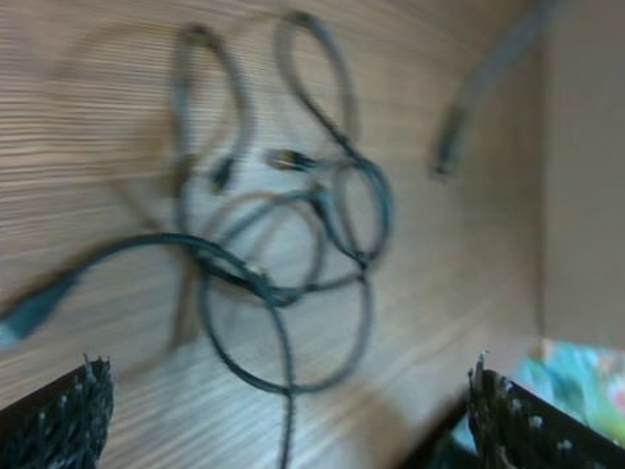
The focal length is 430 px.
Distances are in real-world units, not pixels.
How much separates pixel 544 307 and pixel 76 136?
951 millimetres

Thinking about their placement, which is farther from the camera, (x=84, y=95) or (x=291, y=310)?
(x=291, y=310)

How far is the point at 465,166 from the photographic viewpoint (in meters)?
0.575

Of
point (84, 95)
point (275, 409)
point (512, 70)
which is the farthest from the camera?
point (512, 70)

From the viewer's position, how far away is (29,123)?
7.81 inches

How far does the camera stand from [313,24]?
343mm

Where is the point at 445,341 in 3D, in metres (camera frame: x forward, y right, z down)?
(0.562, 0.173, 0.140)

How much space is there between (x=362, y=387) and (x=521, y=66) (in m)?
0.602

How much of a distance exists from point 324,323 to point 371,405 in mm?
129

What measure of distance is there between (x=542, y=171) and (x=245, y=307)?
75.9 cm

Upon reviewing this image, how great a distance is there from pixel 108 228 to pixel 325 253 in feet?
0.614

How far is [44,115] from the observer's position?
0.203 metres

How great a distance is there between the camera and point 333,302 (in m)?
0.381

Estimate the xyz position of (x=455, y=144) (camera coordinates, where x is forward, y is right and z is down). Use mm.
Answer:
(550, 182, -115)

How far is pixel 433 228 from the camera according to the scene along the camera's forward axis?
0.517m

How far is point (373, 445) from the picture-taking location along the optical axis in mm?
447

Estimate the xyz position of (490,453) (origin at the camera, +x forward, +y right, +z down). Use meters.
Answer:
(0.088, 0.036, 0.045)

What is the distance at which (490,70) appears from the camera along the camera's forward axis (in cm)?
62.0

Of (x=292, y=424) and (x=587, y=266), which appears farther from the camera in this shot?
(x=587, y=266)

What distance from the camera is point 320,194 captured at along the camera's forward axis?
36.0cm

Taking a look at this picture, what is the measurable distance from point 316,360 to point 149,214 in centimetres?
19.8

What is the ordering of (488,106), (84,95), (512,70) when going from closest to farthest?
(84,95)
(488,106)
(512,70)

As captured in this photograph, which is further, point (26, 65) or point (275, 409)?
point (275, 409)
